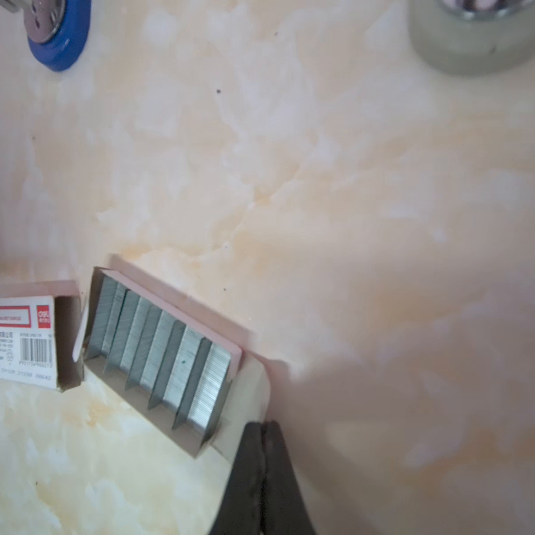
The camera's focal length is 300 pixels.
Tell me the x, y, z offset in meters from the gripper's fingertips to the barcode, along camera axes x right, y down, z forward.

-0.104, -0.015, 0.046

